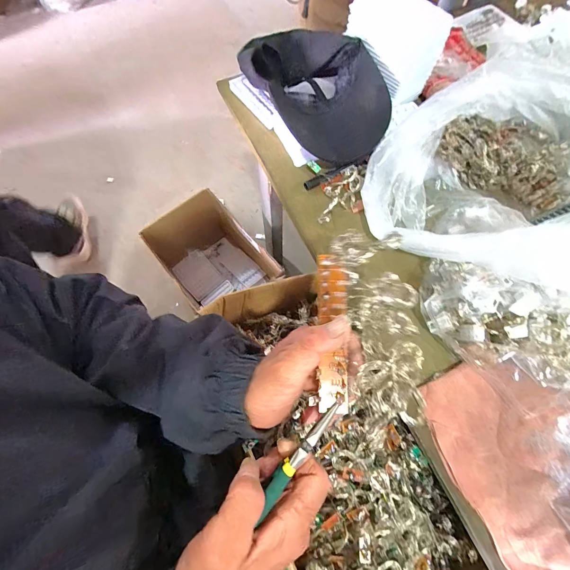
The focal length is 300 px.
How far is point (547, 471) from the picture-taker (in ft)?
1.072

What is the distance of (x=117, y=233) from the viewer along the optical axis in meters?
1.269

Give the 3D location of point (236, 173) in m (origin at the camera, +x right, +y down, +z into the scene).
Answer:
(-0.234, -0.545, 1.463)

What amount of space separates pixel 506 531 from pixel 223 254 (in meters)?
1.090

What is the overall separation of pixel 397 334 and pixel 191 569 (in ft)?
0.665

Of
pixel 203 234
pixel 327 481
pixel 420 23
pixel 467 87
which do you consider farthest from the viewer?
pixel 203 234

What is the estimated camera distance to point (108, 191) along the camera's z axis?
4.744 feet

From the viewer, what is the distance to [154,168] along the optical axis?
1.494 m

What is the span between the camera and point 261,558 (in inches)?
7.32

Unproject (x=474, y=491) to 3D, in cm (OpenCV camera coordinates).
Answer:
(20.0, 21.8, 31.7)

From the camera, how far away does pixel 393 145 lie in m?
0.425

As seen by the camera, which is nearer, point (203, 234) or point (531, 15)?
point (531, 15)

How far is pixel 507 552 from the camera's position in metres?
0.299

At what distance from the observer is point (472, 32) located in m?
0.631

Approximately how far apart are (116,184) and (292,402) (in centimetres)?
157.0

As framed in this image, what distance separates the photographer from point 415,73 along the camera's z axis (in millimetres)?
486

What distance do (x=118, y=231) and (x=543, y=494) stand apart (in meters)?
1.434

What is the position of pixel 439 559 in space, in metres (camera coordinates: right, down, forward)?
(0.188, 0.336, 0.368)

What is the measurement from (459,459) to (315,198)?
1.268 feet

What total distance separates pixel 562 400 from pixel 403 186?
1.089 ft

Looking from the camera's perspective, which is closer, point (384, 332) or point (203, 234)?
point (384, 332)

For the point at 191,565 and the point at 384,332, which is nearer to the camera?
the point at 191,565

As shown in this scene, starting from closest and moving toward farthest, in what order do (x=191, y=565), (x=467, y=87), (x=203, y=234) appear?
(x=191, y=565), (x=467, y=87), (x=203, y=234)
